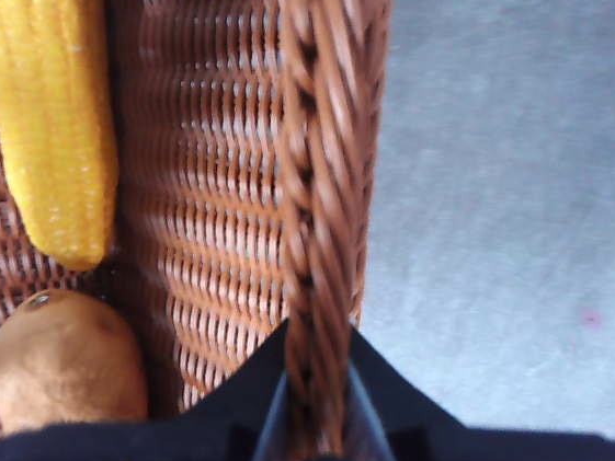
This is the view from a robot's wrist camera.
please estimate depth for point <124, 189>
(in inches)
I'd estimate 8.4 in.
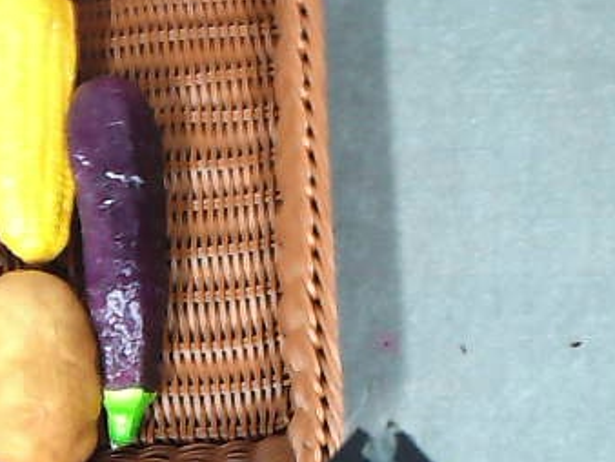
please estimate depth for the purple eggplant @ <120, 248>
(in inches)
I'd estimate 14.8 in.
